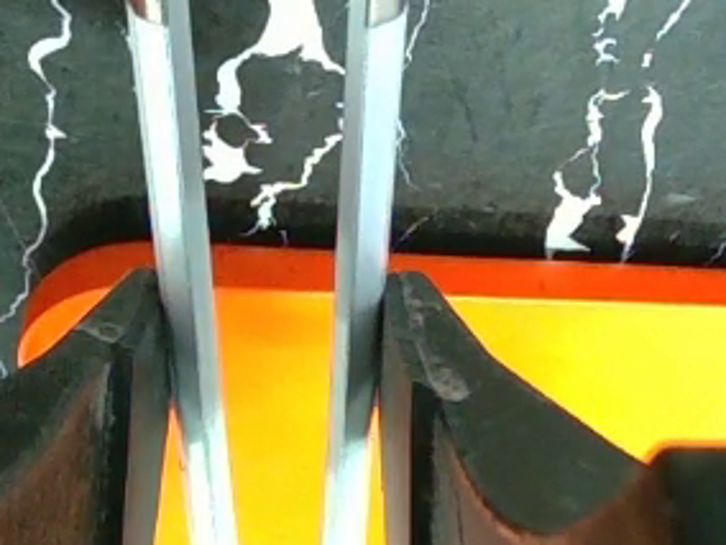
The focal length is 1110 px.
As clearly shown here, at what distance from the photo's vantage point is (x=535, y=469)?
82mm

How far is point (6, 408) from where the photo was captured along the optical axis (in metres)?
0.10

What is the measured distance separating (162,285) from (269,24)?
0.06 m

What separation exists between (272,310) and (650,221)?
7.3cm

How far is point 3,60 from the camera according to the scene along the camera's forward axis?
16.9cm

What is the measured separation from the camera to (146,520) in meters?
0.11

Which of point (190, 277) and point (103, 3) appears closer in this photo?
point (190, 277)

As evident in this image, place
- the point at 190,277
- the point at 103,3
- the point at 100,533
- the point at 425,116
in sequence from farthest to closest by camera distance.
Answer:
the point at 425,116 > the point at 103,3 > the point at 190,277 > the point at 100,533

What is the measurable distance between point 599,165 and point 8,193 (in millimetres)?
104

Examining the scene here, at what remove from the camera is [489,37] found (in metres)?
0.17

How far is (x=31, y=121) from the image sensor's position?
0.18m

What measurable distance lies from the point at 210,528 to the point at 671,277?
0.10 metres

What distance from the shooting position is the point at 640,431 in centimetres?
25.9

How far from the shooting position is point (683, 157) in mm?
199

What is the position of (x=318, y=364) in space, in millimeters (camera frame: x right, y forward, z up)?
(-9, 227, -18)

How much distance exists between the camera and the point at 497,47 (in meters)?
0.18

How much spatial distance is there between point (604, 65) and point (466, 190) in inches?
1.34

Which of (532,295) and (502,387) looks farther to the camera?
(532,295)

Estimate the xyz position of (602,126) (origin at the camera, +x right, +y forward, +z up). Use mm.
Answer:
(41, 192, 25)

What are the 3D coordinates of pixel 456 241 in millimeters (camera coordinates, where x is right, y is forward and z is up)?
(17, 210, 6)

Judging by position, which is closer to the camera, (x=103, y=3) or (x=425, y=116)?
(x=103, y=3)

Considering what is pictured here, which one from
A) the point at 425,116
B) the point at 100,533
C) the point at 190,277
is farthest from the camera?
the point at 425,116

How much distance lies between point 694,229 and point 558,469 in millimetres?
142
